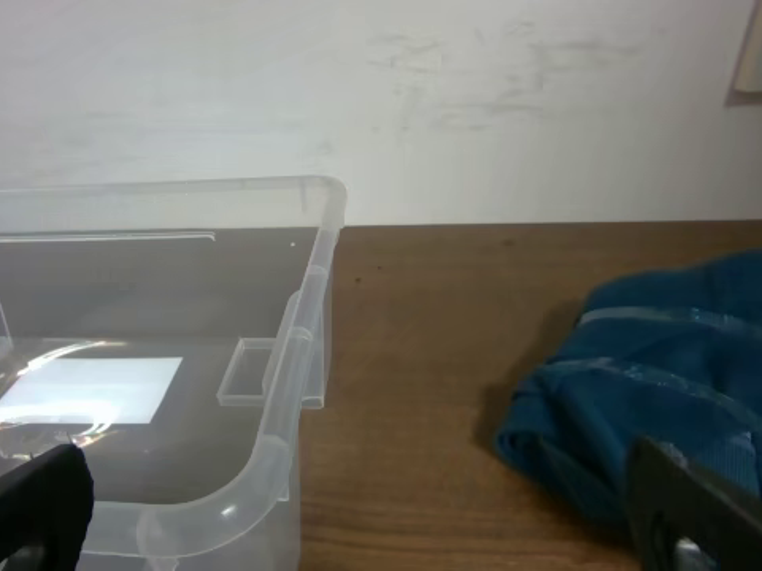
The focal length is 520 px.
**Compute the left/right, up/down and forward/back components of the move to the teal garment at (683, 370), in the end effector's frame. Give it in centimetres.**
19.1 to the right, 8.9 down and 16.6 forward

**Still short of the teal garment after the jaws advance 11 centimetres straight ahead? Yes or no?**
yes

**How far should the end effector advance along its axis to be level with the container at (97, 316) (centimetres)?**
29.3

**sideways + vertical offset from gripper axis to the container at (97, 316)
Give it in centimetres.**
19.4 to the left and 12.5 down

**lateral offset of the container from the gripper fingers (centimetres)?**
19.4 to the left

